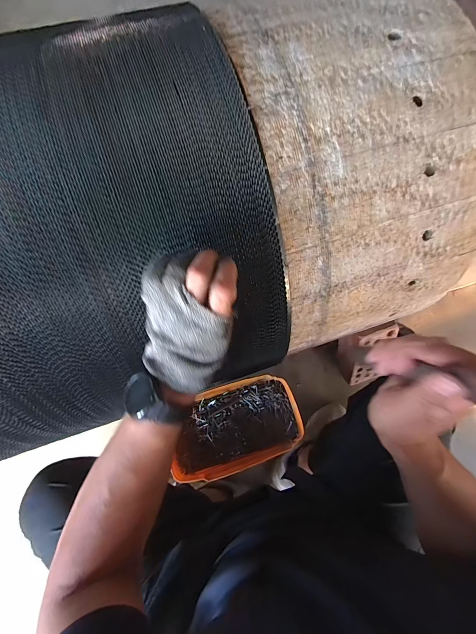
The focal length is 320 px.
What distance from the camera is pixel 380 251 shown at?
0.43 metres

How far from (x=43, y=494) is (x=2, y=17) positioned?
7.044 feet

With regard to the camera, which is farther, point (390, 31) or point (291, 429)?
point (291, 429)

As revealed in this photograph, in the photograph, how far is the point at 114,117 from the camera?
0.33 metres

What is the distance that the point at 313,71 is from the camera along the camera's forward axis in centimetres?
36.4

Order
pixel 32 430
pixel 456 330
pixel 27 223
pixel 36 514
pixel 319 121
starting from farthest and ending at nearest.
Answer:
pixel 456 330
pixel 36 514
pixel 32 430
pixel 319 121
pixel 27 223

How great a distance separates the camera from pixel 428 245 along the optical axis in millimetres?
445

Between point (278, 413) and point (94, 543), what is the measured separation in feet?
1.07

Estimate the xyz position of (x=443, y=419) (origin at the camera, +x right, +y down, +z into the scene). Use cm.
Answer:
(17.6, 8.8, 27.0)

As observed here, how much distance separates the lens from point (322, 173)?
37.0cm

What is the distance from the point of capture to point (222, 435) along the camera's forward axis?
505 mm

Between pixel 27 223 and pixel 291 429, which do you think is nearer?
pixel 27 223

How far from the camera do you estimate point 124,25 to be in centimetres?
37.5

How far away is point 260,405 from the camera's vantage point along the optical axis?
0.54 m

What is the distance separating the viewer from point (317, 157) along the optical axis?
365 mm

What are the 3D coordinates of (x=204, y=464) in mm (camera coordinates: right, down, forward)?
(-51, 229, 489)

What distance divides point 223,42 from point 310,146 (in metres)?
0.16

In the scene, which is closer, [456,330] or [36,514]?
[36,514]

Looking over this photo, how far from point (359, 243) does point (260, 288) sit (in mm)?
144

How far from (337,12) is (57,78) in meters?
0.35

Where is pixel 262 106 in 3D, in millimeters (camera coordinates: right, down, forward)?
(28, -236, 353)

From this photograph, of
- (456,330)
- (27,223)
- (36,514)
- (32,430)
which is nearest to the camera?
(27,223)

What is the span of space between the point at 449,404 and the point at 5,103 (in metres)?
0.51
